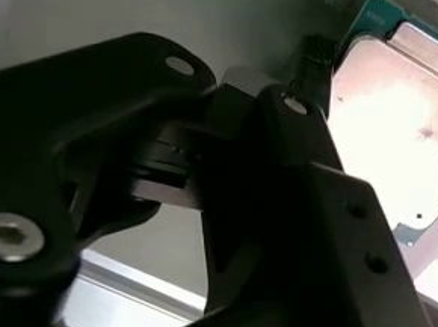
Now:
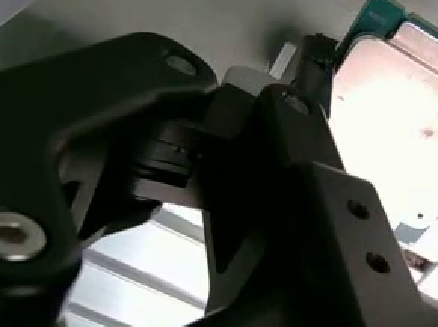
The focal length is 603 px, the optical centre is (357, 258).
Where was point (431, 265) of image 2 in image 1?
out of view
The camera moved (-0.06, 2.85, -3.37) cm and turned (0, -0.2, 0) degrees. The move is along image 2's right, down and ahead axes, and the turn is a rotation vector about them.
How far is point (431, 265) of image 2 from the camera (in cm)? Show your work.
In image 1: out of view, so can't triangulate
Depth by eye: about 27.6 cm
